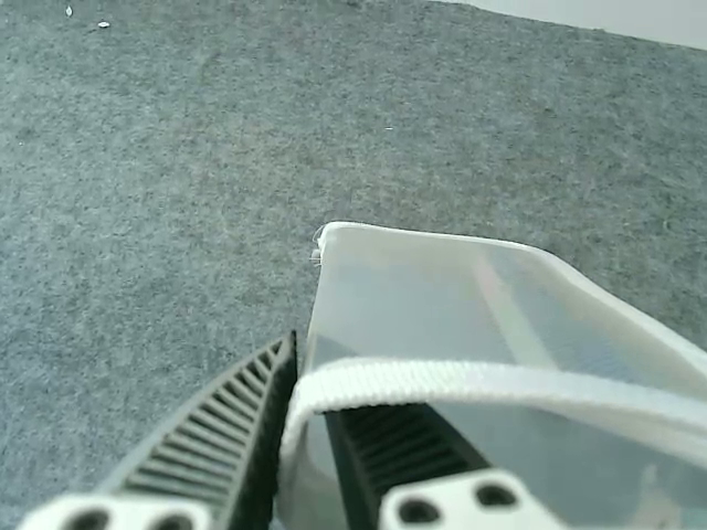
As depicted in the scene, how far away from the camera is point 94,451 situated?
247mm

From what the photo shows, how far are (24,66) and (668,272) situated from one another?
0.48 m

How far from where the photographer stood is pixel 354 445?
9.4 cm

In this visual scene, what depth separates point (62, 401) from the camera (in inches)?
10.21

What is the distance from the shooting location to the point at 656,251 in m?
0.30

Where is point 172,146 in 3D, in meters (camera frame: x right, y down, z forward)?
(-0.125, -0.085, 0.348)

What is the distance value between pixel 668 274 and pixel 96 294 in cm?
33.2

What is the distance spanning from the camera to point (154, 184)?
330mm

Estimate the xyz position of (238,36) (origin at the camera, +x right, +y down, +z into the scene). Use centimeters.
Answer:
(-9.2, -18.7, 40.4)

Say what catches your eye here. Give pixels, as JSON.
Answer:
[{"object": "pouch", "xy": [442, 320]}]

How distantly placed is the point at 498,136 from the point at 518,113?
0.090 feet

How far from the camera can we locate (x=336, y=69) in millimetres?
383

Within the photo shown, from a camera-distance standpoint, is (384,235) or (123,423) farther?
(384,235)

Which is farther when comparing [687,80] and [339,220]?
[687,80]

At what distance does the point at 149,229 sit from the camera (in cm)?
31.2

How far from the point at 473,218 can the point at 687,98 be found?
195 mm

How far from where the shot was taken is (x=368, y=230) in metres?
0.30
